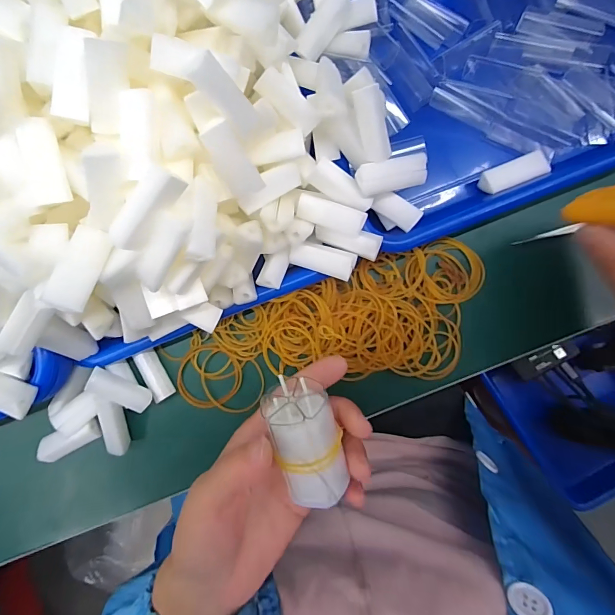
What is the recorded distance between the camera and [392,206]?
0.27m

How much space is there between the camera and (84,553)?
751 mm

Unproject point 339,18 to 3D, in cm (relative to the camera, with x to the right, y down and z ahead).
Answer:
(2.2, -20.1, 23.9)

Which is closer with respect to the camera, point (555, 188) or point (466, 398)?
point (555, 188)

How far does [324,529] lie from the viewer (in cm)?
31.8

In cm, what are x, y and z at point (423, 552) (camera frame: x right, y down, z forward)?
(7.3, 15.7, 28.4)

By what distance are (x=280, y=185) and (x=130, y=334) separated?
5.51 inches

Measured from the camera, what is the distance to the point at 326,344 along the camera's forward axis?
291 millimetres

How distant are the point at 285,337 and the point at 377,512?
0.16m

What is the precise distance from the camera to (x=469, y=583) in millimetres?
255

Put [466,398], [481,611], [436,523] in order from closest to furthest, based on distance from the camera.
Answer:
[481,611], [436,523], [466,398]

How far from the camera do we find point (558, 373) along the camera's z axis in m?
0.54

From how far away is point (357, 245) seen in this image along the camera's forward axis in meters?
0.26

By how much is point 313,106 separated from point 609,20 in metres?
0.25

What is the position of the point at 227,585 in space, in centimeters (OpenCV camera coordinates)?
(-4.8, 15.3, 23.4)

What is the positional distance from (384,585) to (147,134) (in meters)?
0.29

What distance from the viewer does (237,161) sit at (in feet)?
0.66

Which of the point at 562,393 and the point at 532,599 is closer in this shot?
the point at 532,599

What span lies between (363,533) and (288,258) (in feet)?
0.68

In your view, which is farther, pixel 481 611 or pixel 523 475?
pixel 523 475

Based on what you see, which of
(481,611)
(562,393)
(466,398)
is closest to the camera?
(481,611)

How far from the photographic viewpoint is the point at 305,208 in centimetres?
25.6

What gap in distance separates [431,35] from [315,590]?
0.41 metres
